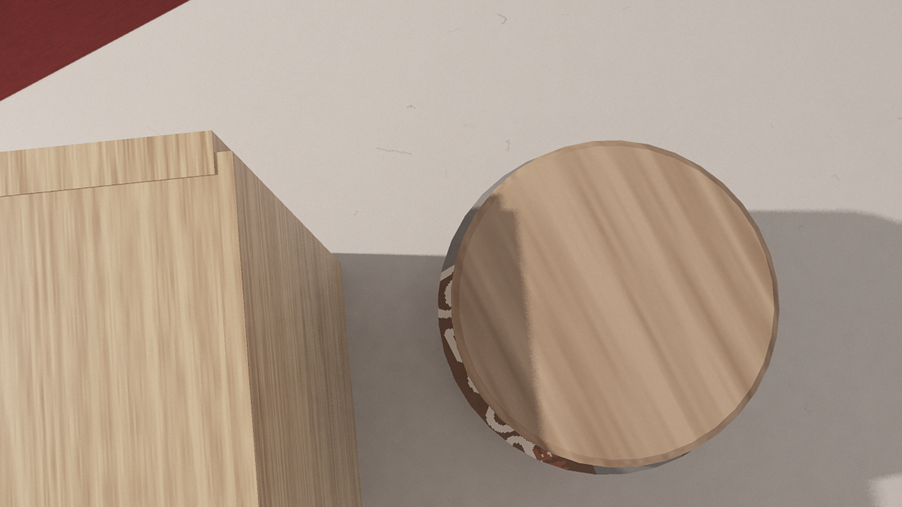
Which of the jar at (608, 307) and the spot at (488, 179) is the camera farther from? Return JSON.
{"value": "spot at (488, 179)"}

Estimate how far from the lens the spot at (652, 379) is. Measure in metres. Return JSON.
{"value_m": 0.219}

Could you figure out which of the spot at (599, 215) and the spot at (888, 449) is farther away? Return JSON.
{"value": "spot at (888, 449)"}

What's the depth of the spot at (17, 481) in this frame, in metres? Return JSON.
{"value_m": 0.166}

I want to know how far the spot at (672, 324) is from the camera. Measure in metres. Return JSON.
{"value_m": 0.221}

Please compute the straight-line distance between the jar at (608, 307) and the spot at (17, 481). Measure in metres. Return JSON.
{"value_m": 0.132}

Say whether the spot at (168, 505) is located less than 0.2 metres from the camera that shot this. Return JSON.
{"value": true}

